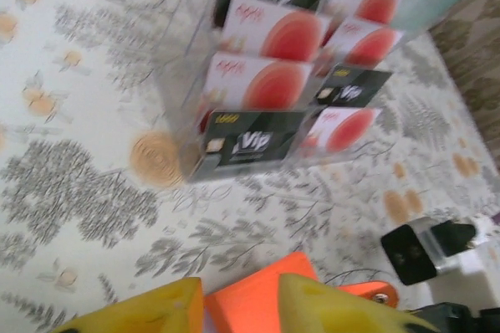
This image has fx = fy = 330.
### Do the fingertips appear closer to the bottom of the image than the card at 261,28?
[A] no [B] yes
[B] yes

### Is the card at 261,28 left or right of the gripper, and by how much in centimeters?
1.4 cm right.

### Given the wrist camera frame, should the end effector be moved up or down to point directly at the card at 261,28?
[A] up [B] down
[A] up

